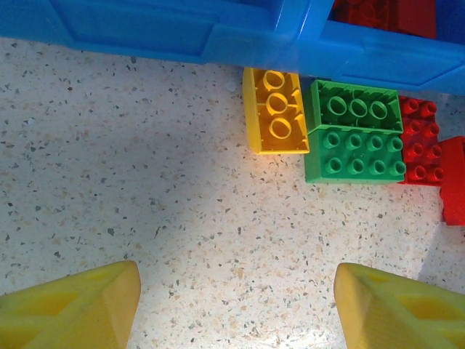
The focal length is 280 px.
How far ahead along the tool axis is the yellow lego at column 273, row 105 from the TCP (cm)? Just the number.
10.3
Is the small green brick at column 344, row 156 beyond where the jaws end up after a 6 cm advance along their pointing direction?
Yes.
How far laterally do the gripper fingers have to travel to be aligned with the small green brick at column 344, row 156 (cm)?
right 6.8
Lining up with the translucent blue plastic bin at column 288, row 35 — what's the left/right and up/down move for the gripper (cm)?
right 2.5 and up 7.0
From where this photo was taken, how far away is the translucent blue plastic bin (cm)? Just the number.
14.1
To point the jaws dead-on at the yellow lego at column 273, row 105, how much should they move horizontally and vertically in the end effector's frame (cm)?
right 2.1 and up 3.2
